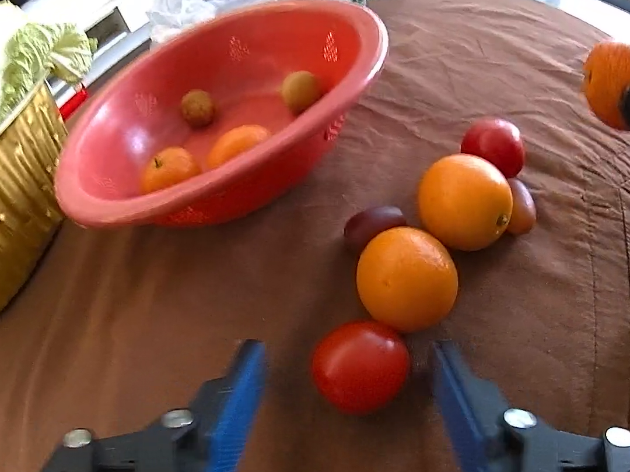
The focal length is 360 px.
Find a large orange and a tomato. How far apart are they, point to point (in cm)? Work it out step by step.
Large orange: at (408, 279), depth ≈ 11.3 cm
Tomato: at (363, 360), depth ≈ 10.5 cm
Difference across the image ≈ 2.8 cm
Depth difference = 11.3 − 10.5 = 0.8 cm
Total distance = √(difference across the image² + depth difference²) = √(2.8² + 0.8²) = 2.9 cm
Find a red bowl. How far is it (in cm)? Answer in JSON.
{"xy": [240, 55], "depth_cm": 22.5}
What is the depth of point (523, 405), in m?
0.109
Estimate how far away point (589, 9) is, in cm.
119.0
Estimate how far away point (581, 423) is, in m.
0.100
